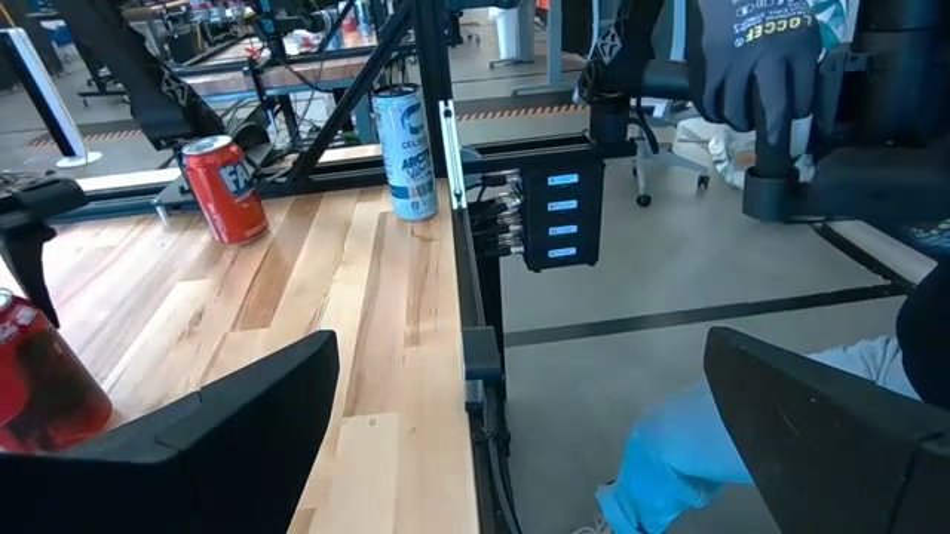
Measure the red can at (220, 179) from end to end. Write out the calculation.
True size ~ 12.7 cm
Edges: (205, 139), (244, 241)
Size in pixels = sqrt((244 - 205)**2 + (241 - 139)**2) = 109 px
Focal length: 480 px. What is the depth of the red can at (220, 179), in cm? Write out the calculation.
Depth = focal length * true size / size in pixels = 480 * 12.7 / 109 = 55.9 cm
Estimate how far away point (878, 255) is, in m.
1.905
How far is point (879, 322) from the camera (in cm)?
161.6
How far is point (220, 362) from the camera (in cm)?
42.8
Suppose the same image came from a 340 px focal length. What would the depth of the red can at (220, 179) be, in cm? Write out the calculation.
Depth = focal length * true size / size in pixels = 340 * 12.7 / 109 = 39.6 cm
